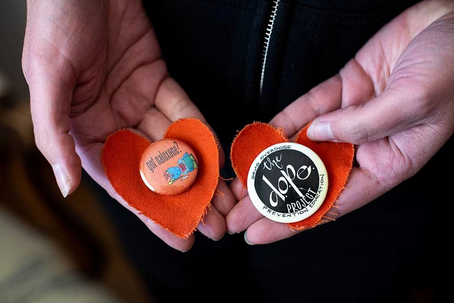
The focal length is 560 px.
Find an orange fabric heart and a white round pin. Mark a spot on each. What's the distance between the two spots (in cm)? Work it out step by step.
Orange fabric heart: pixel (323, 149), depth ≈ 31.6 cm
White round pin: pixel (287, 182), depth ≈ 30.4 cm
Gap in the image plane ≈ 2.8 cm
Depth gap = 31.6 - 30.4 = 1.2 cm
Straight-line distance = √(gap in the image plane² + depth gap²) = √(2.8² + 1.2²) = 3.0 cm
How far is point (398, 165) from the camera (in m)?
0.30
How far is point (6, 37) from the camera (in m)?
0.41
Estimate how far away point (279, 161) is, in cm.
30.6
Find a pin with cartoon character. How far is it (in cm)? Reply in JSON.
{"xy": [168, 166], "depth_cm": 30.1}
